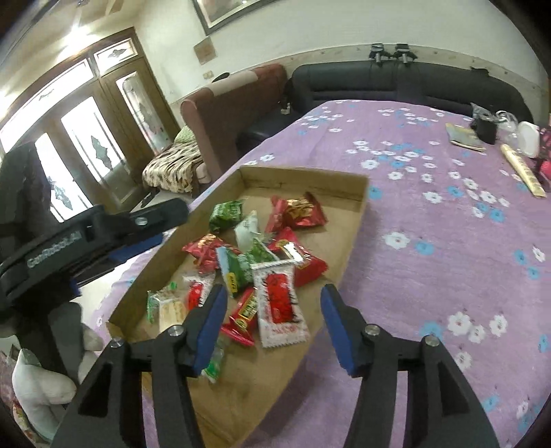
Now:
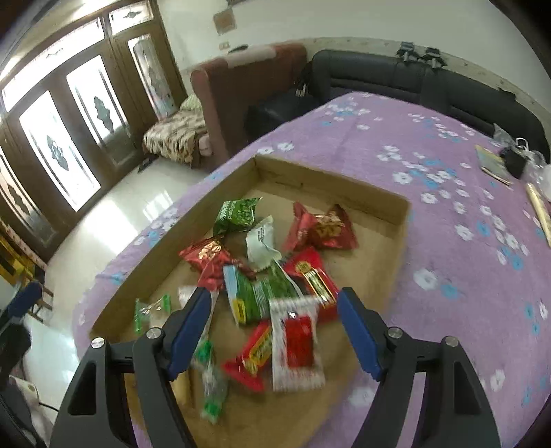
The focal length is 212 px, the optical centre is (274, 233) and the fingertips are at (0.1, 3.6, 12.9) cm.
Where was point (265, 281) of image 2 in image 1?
[248, 252]
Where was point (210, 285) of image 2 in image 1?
[208, 267]
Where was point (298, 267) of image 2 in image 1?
[278, 244]
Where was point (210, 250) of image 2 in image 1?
[207, 240]
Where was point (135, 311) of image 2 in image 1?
[147, 301]
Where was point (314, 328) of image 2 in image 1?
[291, 284]
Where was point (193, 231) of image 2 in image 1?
[193, 232]
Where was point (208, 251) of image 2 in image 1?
[205, 240]
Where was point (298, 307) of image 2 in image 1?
[276, 269]
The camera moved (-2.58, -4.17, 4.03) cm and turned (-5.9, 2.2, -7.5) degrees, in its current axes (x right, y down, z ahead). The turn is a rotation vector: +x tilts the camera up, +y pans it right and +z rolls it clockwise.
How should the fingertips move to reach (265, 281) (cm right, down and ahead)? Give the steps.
Match in image 1: (248, 252)
Lens distortion: small
With the camera's turn undone = (248, 252) rotated by (5.9, -2.2, 7.5) degrees = (239, 226)
Shift in y = 226 − 281 = -55 px
Pixels from centre = 226 − 233 = -7 px
Depth = (focal length × move down − pixels from centre × move ahead) ÷ shift = (212 × (-4.17) − (-7) × 4.03) ÷ (-55) = (-884.04 − (-28.21)) ÷ (-55) = -855.83 ÷ (-55) = 15.6 cm
Right of the camera = (x − centre x) × depth ÷ focal length = (265 − 274) × 15.6 ÷ 212 = -0.7 cm
Down from the camera = (y − centre y) × depth ÷ focal length = (281 − 233) × 15.6 ÷ 212 = 3.5 cm
Offset = (right, down, depth) − fingertips = (-0.7, 3.5, 15.6) − (0.1, 3.6, 12.9) = (-0.8, -0.1, 2.7) cm
If I closed now, would that point be between the fingertips? no
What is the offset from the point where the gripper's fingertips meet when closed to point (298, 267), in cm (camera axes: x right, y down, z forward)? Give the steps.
Match in image 1: (278, 244)
Lens distortion: small
With the camera's turn undone = (278, 244) rotated by (5.9, -2.2, 7.5) degrees = (270, 222)
Shift in y = 222 − 267 = -45 px
Pixels from centre = 222 − 233 = -11 px
Depth = (focal length × move down − pixels from centre × move ahead) ÷ shift = (212 × (-4.17) − (-11) × 4.03) ÷ (-45) = (-884.04 − (-44.33)) ÷ (-45) = -839.71 ÷ (-45) = 18.7 cm
Right of the camera = (x − centre x) × depth ÷ focal length = (298 − 274) × 18.7 ÷ 212 = 2.1 cm
Down from the camera = (y − centre y) × depth ÷ focal length = (267 − 233) × 18.7 ÷ 212 = 3.0 cm
Offset = (right, down, depth) − fingertips = (2.1, 3.0, 18.7) − (0.1, 3.6, 12.9) = (2.0, -0.6, 5.8) cm
If I closed now, would that point be between the fingertips? no
